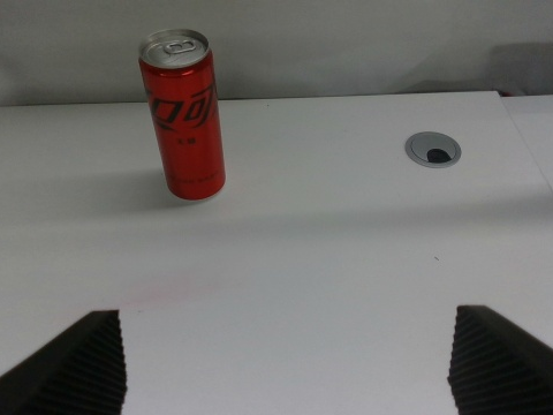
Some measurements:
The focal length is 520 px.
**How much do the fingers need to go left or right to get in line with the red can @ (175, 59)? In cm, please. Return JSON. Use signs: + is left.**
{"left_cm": 7.7}

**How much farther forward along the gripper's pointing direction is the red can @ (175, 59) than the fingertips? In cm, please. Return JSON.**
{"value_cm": 30.6}

